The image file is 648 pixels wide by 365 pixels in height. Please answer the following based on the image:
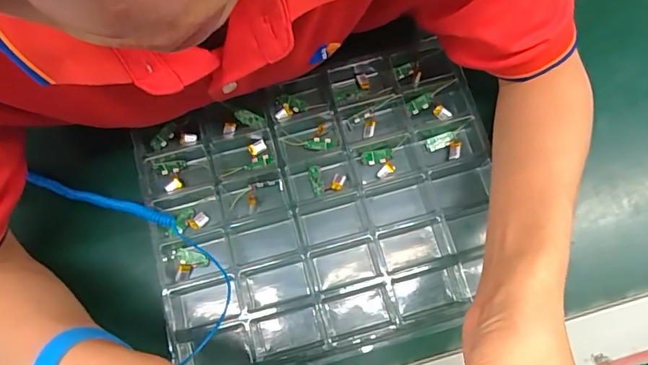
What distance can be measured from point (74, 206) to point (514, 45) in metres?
0.38

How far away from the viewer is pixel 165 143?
42.4 cm

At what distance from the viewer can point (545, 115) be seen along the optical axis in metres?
0.33

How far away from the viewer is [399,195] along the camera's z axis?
41.4cm

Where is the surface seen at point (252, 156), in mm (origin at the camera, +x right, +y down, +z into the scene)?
(-63, -23, 418)

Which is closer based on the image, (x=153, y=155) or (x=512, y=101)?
(x=512, y=101)

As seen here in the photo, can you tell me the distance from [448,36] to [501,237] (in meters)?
0.16

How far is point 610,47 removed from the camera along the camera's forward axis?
444 mm

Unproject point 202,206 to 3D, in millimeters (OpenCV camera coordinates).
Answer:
(-105, 21, 408)

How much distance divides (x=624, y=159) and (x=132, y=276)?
442 mm

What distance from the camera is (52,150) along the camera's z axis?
17.45 inches

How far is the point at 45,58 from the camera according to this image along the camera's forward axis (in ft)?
0.78

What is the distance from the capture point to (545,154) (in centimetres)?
30.6

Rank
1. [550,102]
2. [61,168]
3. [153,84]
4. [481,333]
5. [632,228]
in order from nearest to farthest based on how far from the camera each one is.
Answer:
[481,333] < [153,84] < [550,102] < [632,228] < [61,168]

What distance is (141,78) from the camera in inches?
10.11

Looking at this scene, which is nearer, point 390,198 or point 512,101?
point 512,101

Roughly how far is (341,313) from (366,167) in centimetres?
12.6

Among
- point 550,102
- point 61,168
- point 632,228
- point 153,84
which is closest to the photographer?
point 153,84

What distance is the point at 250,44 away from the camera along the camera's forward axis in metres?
0.27

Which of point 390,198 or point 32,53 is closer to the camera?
point 32,53

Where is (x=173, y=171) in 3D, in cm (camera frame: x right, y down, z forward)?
(-13.2, -1.0, 41.7)

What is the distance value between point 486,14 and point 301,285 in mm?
250

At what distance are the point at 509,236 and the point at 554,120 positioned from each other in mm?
110
